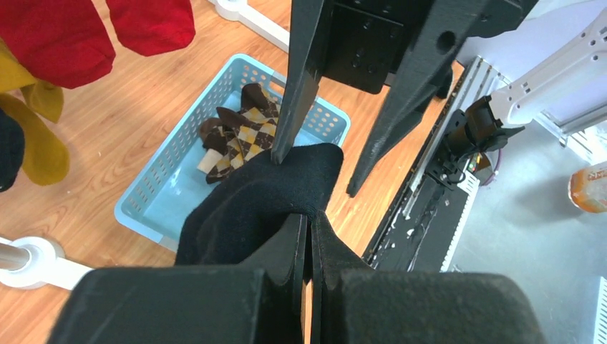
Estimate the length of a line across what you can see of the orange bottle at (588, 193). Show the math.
True size ≈ 9.7 cm
Endpoints: (588, 168), (588, 211)
Size in the image = 211 - 168 = 43 px
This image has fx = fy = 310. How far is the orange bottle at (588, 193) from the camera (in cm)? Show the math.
Depth = focal length × true size / size in the image = 310 × 9.7 / 43 = 69.9 cm
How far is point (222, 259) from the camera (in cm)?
13.4
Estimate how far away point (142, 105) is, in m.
0.482
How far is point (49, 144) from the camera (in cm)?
35.7
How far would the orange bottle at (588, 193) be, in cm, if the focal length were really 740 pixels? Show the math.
Depth = focal length × true size / size in the image = 740 × 9.7 / 43 = 166.9 cm
